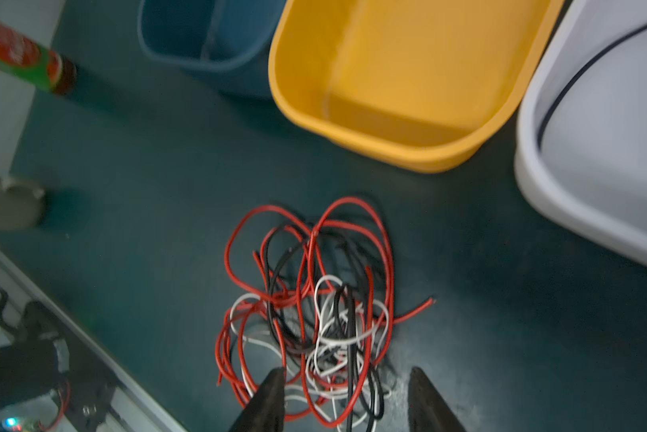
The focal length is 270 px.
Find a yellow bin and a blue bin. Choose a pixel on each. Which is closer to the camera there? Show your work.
Yellow bin: at (405, 78), depth ≈ 22.5 cm
Blue bin: at (211, 37), depth ≈ 30.3 cm
Compare the depths: 22.5 < 30.3
Answer: yellow bin
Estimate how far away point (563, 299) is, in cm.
17.4
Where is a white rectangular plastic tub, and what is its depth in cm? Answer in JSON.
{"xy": [619, 178], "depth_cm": 16.9}
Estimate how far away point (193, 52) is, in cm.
29.0
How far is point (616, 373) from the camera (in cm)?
16.1
